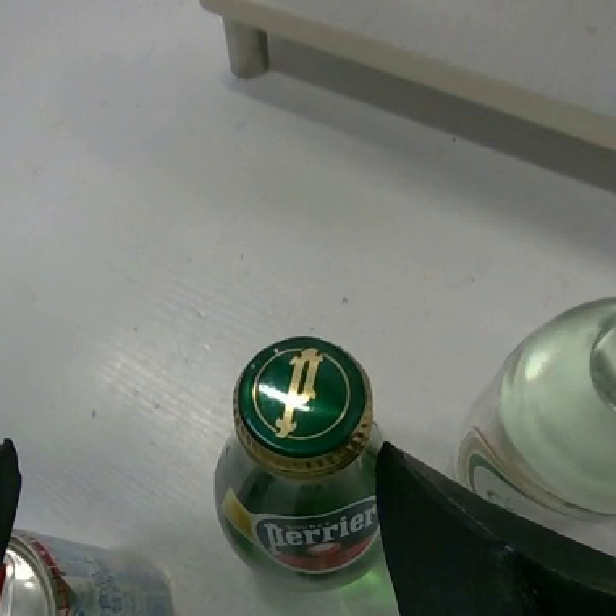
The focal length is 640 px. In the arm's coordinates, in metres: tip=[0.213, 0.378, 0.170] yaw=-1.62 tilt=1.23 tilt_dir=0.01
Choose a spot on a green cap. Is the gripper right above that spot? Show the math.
Green cap: at (303, 408)
Going straight down, the gripper lands at: (223, 491)
Gap right in the image: about 0.027 m
Gap up in the image: about 0.004 m
Image right, in the arm's axes = (cos(yaw), sin(yaw)) = (cos(-1.62), sin(-1.62)) = (-0.049, -0.999)
Image up, in the arm's axes = (-sin(yaw), cos(yaw)) = (0.999, -0.049)
Move = gap right * image right + gap up * image up = 0.027 * (-0.049, -0.999) + 0.004 * (0.999, -0.049) = (0.003, -0.027) m
New position = tip + move = (0.213, 0.378) + (0.003, -0.027) = (0.216, 0.351) m
Length of the move = sqrt(0.003^2 + (-0.027)^2) = 0.027 m
Lined up (within 0.02 m)? 0.027 >= 0.02, so no
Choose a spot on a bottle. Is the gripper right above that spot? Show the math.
Bottle: at (597, 421)
Going straight down, the gripper lands at: (223, 491)
Gap right in the image: about 0.101 m
Gap up in the image: about 0.015 m
Image right, in the arm's axes = (cos(yaw), sin(yaw)) = (cos(-1.62), sin(-1.62)) = (-0.049, -0.999)
Image up, in the arm's axes = (-sin(yaw), cos(yaw)) = (0.999, -0.049)
Move = gap right * image right + gap up * image up = 0.101 * (-0.049, -0.999) + 0.015 * (0.999, -0.049) = (0.010, -0.102) m
New position = tip + move = (0.213, 0.378) + (0.010, -0.102) = (0.223, 0.276) m
Length of the move = sqrt(0.010^2 + (-0.102)^2) = 0.102 m
Lined up (within 0.02 m)? 0.102 >= 0.02, so no
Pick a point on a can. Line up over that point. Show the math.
Can: at (80, 613)
Going straight down, the gripper lands at: (223, 491)
Gap right in the image: about -0.045 m
Gap up in the image: about -0.033 m
Image right, in the arm's axes = (cos(yaw), sin(yaw)) = (cos(-1.62), sin(-1.62)) = (-0.049, -0.999)
Image up, in the arm's axes = (-sin(yaw), cos(yaw)) = (0.999, -0.049)
Move = gap right * image right + gap up * image up = -0.045 * (-0.049, -0.999) + (-0.033) * (0.999, -0.049) = (-0.031, 0.047) m
New position = tip + move = (0.213, 0.378) + (-0.031, 0.047) = (0.182, 0.425) m
Length of the move = sqrt((-0.031)^2 + 0.047^2) = 0.056 m
Lined up before moving (within 0.02 m)? 0.056 >= 0.02, so no
